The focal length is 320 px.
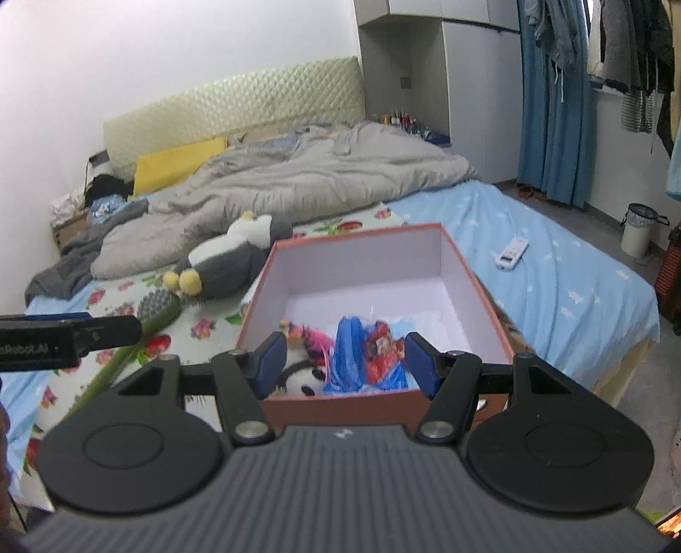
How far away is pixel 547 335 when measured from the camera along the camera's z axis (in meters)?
0.409

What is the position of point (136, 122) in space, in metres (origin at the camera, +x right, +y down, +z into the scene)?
(-1.379, -0.942, 1.602)

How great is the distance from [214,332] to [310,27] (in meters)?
2.089

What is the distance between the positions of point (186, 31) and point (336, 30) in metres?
1.033

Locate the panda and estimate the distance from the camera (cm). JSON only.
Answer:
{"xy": [301, 381], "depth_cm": 36.4}

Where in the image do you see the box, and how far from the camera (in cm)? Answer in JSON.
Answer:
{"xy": [468, 275], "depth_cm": 41.3}

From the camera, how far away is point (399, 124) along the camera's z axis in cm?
203.1

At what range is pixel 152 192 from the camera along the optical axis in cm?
157.0

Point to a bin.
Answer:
(638, 230)

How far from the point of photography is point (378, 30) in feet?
5.762

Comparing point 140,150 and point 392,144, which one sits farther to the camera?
point 140,150

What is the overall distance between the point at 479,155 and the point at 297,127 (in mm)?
1281

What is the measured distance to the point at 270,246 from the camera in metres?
0.680

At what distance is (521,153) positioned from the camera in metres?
2.102

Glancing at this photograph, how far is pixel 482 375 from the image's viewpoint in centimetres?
9.0

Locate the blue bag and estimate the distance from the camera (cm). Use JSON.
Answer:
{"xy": [366, 354], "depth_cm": 38.7}

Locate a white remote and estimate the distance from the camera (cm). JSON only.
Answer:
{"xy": [511, 251], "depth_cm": 61.9}

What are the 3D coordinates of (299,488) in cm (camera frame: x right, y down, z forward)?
(-0.8, 3.9, 4.4)

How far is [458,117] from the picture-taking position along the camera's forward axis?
181.8 cm

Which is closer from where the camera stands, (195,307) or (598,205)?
(195,307)

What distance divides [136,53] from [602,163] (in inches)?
128.97
